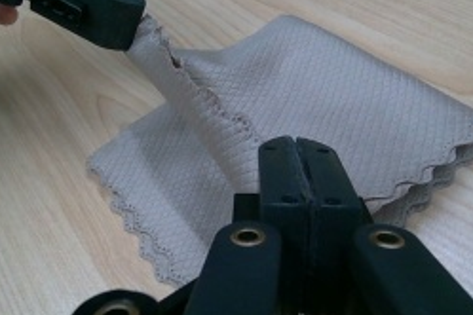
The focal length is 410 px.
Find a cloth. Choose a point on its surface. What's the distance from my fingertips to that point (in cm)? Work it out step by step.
Where the fingertips would meet: pixel (292, 183), depth ≈ 11.2 cm
Cloth: pixel (291, 84), depth ≈ 19.0 cm
Forward = object depth − fingertip depth = 19.0 − 11.2 = 7.8 cm
Right of the fingertips ≈ 0.6 cm
Down from the fingertips ≈ -4.1 cm
Straight-line distance = √(forward² + right² + down²) = √(7.8² + 0.6² + (-4.1)²) = 8.8 cm
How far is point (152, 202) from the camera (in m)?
0.177
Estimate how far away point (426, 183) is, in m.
0.133
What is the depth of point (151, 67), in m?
0.168
